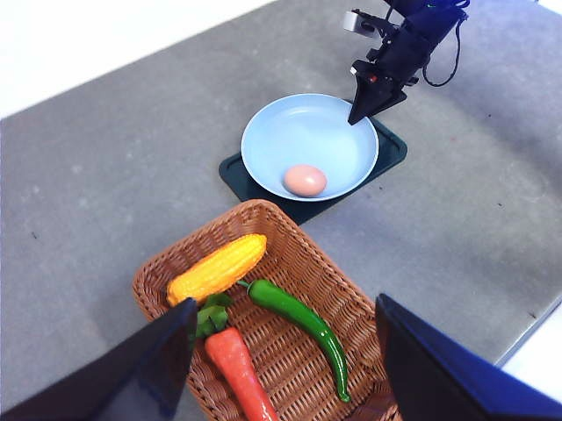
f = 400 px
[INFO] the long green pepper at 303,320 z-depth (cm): 45
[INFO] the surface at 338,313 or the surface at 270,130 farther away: surface at 270,130
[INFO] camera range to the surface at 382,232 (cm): 56
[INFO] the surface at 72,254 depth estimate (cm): 55
